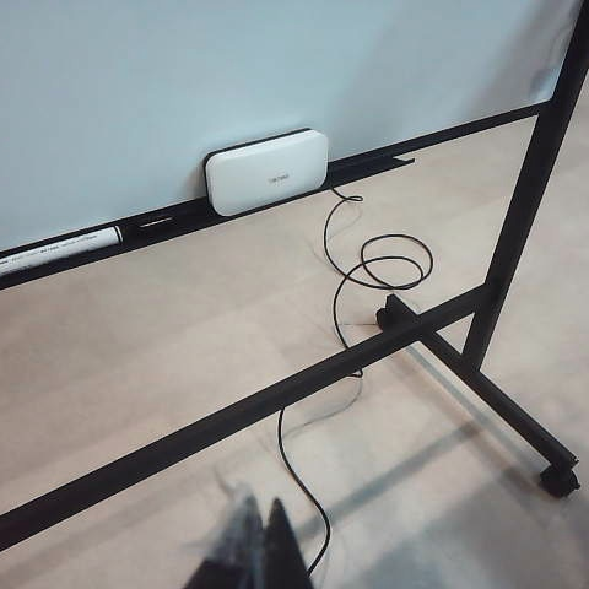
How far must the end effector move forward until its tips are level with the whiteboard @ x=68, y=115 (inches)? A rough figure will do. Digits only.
15

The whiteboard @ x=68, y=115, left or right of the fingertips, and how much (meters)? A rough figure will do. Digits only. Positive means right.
-0.19

